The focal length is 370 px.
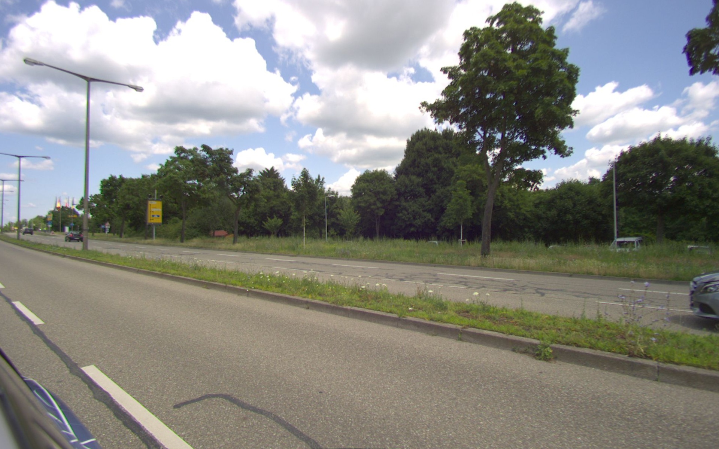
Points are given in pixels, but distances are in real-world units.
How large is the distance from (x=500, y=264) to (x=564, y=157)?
6218 millimetres

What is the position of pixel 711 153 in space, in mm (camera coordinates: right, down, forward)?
(27154, -5116, 28386)

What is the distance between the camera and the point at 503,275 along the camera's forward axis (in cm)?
1485

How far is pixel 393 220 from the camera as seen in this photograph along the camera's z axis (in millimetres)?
47797

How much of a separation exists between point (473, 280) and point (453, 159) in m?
35.6

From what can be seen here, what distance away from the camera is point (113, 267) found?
14677 millimetres

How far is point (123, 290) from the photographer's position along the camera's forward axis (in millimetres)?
9670

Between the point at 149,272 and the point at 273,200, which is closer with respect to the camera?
the point at 149,272

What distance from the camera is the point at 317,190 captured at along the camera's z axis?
28073 mm

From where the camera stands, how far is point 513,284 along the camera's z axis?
11.7 meters

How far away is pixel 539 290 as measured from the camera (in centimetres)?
1001

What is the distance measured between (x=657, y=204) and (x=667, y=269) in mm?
17846

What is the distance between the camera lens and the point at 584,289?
1042 centimetres

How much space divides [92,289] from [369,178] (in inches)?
1565

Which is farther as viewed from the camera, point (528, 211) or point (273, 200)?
point (273, 200)

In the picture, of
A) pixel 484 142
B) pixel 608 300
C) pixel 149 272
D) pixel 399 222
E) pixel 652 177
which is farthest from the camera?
pixel 399 222

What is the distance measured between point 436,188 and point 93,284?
38796 mm

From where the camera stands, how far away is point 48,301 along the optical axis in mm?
8157

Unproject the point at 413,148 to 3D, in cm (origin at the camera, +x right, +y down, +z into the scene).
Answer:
(786, -959, 4927)

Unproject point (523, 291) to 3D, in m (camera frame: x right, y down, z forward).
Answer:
(4.50, 1.77, 9.94)

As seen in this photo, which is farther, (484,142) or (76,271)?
(484,142)

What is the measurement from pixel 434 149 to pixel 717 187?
2659 centimetres

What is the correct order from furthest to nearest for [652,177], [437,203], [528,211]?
[437,203] → [528,211] → [652,177]
